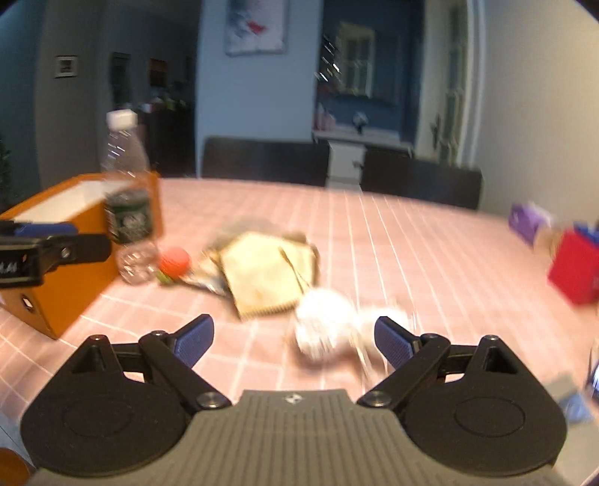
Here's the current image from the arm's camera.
For the small orange-red ball at (173,260) versus the spot at pixel (228,127), closer to the camera is the small orange-red ball at (173,260).
The z-distance from the camera to the spot at pixel (454,230) is 588 mm.
Taking the spot at pixel (252,340) as the reference, the spot at pixel (205,97) is farther away by 1554 mm.
The distance between the lens and the spot at pixel (72,161) is 1806 mm.
In camera coordinates, the orange box at (76,288) has a depth of 257 mm.
Between the small orange-red ball at (173,260) and the orange box at (76,288), the distance is 134 mm.
Out of the spot at pixel (240,332) and the spot at pixel (405,175), the one further from the camera is the spot at pixel (405,175).
